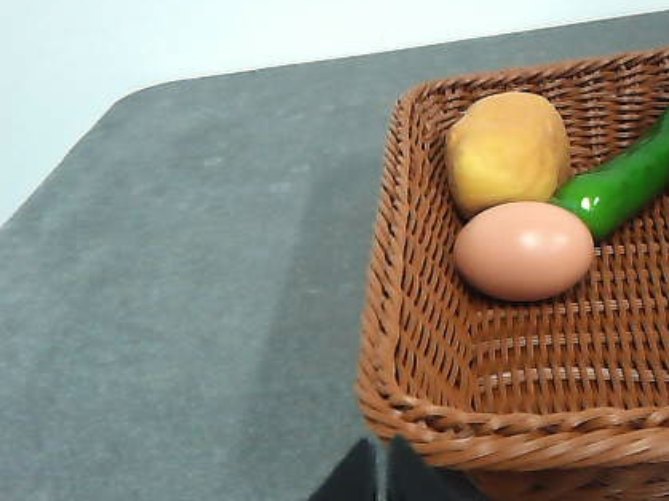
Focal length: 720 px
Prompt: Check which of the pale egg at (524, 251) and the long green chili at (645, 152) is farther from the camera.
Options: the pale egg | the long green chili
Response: the long green chili

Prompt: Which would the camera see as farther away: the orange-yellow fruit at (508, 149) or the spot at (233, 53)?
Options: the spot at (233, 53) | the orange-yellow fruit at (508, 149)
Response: the spot at (233, 53)

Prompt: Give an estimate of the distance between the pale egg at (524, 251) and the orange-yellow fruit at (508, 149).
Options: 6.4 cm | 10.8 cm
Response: 6.4 cm

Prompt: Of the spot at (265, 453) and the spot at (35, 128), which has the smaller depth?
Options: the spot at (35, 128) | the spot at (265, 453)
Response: the spot at (265, 453)

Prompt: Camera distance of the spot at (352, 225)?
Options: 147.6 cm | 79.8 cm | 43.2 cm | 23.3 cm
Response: 43.2 cm

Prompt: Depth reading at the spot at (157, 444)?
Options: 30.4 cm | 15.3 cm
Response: 30.4 cm

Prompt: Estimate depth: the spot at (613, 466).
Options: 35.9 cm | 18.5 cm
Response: 18.5 cm

